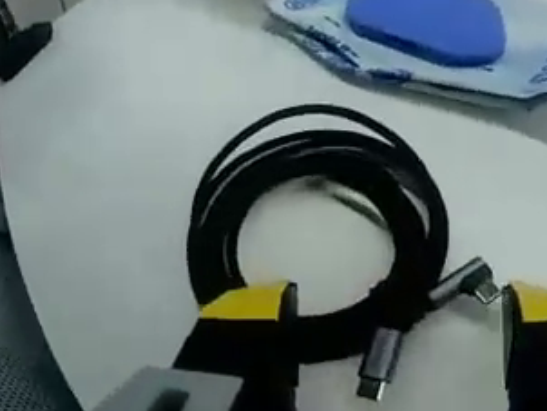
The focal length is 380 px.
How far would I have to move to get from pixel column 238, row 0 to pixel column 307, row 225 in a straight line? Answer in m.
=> 0.234 m
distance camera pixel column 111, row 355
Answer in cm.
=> 16.1 cm
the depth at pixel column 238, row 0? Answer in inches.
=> 11.9 in
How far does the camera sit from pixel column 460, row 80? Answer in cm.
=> 16.6 cm
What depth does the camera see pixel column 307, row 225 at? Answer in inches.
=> 6.5 in
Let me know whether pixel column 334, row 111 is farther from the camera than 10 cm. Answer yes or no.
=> yes
